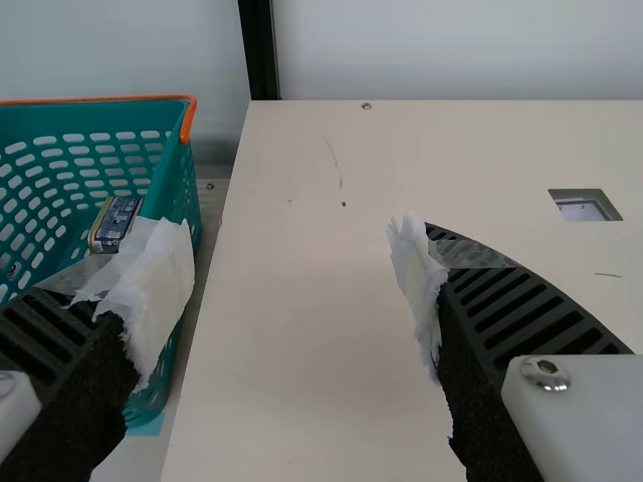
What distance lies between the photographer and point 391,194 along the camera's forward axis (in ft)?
1.443

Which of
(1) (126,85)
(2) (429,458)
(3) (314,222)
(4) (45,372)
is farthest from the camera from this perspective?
(1) (126,85)

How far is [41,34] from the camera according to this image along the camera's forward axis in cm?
55.8

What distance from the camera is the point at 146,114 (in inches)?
20.46

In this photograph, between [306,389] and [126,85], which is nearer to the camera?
[306,389]

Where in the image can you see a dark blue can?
(115, 220)

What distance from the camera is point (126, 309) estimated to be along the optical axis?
0.092 meters

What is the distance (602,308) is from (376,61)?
0.442 metres

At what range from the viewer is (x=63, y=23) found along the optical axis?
0.546m

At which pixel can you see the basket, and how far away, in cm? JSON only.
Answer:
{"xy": [179, 186], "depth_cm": 43.6}

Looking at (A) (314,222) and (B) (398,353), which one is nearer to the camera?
(B) (398,353)

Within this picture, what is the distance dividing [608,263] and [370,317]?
242mm

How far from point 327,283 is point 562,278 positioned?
220 mm

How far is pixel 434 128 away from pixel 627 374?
501mm

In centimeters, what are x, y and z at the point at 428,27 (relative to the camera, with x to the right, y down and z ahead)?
(15.2, -29.4, 55.2)

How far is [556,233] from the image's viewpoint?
402 millimetres

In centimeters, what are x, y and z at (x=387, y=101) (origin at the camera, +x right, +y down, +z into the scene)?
(9.6, -19.4, 57.1)

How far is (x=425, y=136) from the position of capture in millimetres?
515

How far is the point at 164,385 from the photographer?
41.7 cm
